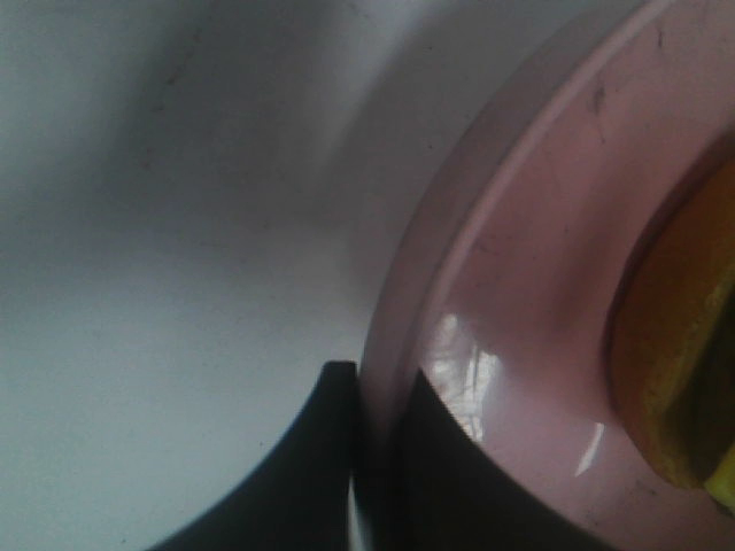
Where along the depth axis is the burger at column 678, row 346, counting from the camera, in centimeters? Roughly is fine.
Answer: The burger at column 678, row 346 sits about 13 cm away.
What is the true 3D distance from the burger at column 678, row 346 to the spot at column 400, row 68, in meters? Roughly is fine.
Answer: Somewhere around 0.11 m.
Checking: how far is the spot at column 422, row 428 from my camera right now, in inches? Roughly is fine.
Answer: It's about 3 in away.
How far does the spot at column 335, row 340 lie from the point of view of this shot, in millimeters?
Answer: Close to 203 mm.
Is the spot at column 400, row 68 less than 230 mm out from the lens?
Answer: Yes
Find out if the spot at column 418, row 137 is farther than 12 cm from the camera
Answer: Yes
